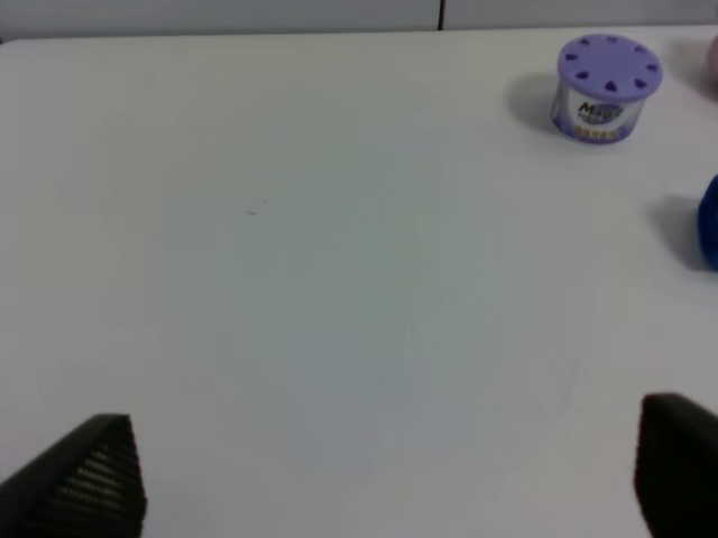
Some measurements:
Need depth of pixel (x=622, y=482) from the camera.
Maybe 0.362 m.
Need depth of pixel (x=682, y=205) from the camera.
Maybe 0.496 m.
Need depth of pixel (x=683, y=372) from the camera.
Maybe 0.406 m.
Need depth of pixel (x=247, y=100) from the camera.
Maybe 0.562 m.
Need depth of pixel (x=145, y=262) from the camera.
Maybe 0.449 m.
